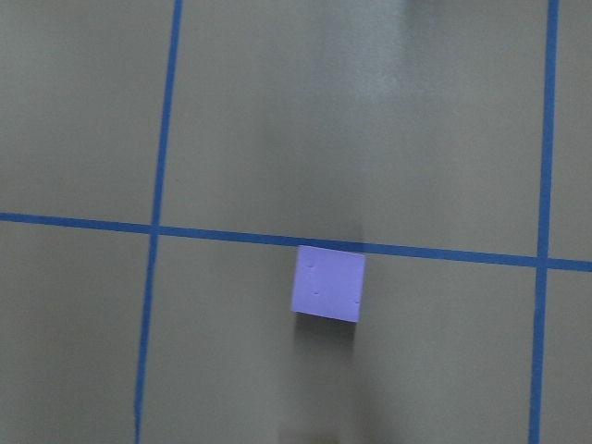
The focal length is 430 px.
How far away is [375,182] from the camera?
48.6 cm

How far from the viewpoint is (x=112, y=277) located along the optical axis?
521 millimetres

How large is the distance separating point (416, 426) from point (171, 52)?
1.715 ft

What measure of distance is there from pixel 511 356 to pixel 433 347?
8.4 centimetres

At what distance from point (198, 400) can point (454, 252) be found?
1.116 feet

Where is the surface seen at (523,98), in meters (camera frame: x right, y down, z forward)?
(0.251, -0.135, 0.471)

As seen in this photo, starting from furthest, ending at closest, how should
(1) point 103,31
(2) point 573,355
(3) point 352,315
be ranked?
(1) point 103,31 > (2) point 573,355 > (3) point 352,315

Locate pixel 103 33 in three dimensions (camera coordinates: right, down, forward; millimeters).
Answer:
(-243, -235, 535)

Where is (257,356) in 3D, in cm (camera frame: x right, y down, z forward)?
(-4.5, 15.8, 49.4)

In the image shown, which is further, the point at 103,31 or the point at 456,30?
the point at 103,31

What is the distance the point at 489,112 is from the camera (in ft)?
1.558

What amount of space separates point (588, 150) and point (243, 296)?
41.5cm

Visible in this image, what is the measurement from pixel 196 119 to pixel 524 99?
0.375 m

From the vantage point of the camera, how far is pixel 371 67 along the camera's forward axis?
49.2 cm

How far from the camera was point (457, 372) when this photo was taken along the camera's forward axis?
1.534 feet

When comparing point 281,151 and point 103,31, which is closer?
point 281,151

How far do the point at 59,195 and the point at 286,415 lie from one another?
15.15 inches

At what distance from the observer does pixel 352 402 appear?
0.479 m

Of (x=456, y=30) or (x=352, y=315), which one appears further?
(x=456, y=30)

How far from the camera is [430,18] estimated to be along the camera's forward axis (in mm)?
484

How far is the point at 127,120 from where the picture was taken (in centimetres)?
52.6

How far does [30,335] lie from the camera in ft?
1.745

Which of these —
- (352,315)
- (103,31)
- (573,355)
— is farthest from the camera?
(103,31)
